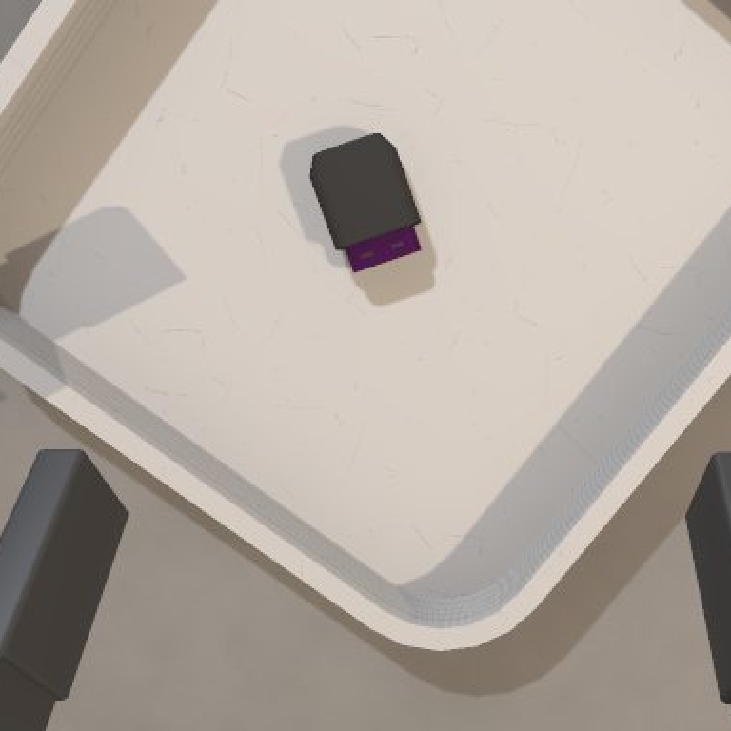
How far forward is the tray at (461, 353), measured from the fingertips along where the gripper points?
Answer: The gripper's remaining advance to be level with the tray is 4.0 in.
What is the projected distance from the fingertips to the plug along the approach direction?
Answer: Depth-wise, along the approach, the plug lies in front of the fingers by 5.0 in.
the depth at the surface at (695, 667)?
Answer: The estimated depth of the surface at (695, 667) from the camera is 11.3 in.
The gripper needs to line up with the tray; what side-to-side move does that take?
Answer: Measured sideways from the fingers, the position of the tray is 0.3 in right.
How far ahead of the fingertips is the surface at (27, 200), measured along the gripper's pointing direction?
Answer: The axial distance from the jaws to the surface at (27, 200) is 5.3 in.
